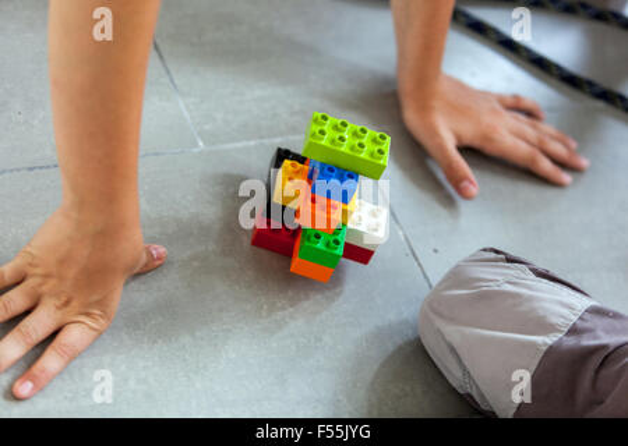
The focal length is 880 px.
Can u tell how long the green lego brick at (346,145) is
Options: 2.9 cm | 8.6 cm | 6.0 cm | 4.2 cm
6.0 cm
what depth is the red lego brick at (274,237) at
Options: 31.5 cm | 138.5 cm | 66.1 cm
66.1 cm
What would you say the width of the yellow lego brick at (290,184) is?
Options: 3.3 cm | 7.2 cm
3.3 cm
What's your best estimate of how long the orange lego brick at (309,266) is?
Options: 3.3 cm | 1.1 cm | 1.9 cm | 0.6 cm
3.3 cm
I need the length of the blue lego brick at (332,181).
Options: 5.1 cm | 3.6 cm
3.6 cm
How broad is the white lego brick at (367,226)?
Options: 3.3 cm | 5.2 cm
3.3 cm
